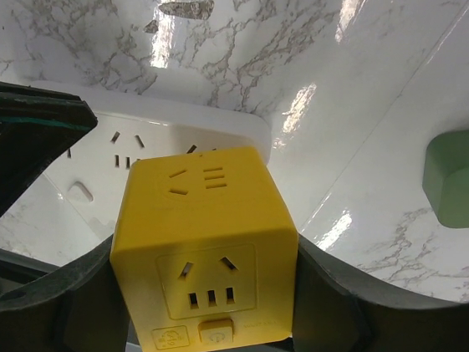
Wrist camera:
- Check whether the yellow cube adapter located at x=203, y=257 measures more than 2 centimeters from side to side. True or false?
- true
- How much distance separates the camera from the green block located at x=452, y=184, in cm? Reply in plain English.
- From the lens, the green block located at x=452, y=184 is about 16.0 centimeters away.
